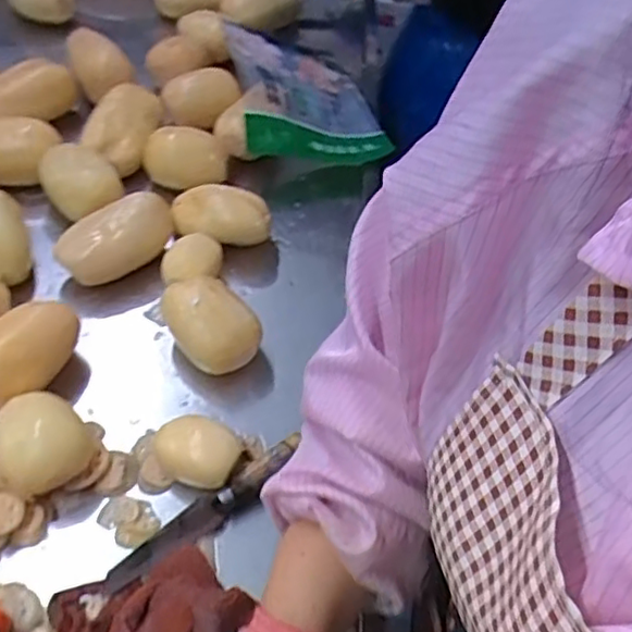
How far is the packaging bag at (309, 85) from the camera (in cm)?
96.1
